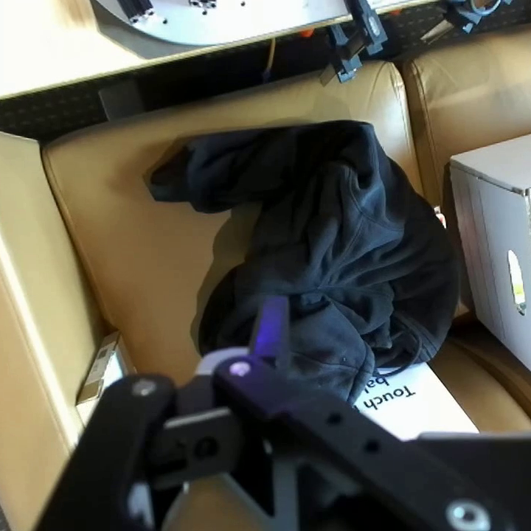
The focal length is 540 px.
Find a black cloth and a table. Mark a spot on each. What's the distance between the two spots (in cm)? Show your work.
Black cloth: pixel (334, 251), depth ≈ 75.6 cm
Table: pixel (32, 52), depth ≈ 55.2 cm
Offset in the image plane ≈ 36.5 cm
Depth offset = 75.6 - 55.2 = 20.4 cm
Distance = √(offset in the image plane² + depth offset²) = √(36.5² + 20.4²) = 41.8 cm
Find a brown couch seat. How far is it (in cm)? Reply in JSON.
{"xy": [171, 273], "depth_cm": 86.9}
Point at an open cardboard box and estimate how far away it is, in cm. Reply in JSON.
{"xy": [492, 243], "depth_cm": 82.8}
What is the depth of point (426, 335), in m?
0.866
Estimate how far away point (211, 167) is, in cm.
79.7
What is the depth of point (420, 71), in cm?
91.5
